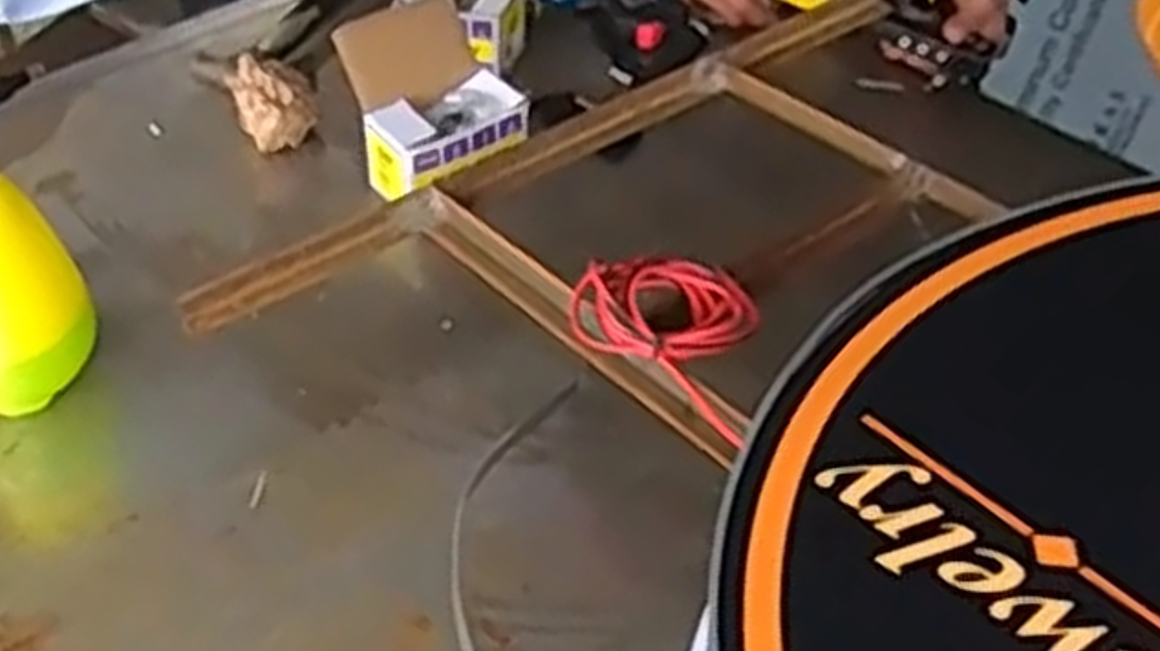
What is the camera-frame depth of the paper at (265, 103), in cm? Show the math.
Edge pixels: (269, 58), (269, 156)
Physical size parallel to the image plane ≈ 9.7 cm
Size in pixels = 156 - 58 = 98 px
Focal length ≈ 1400 px
Distance from the camera = focal length * physical size / size in pixels = 1400 * 9.7 / 98 = 138.6 cm
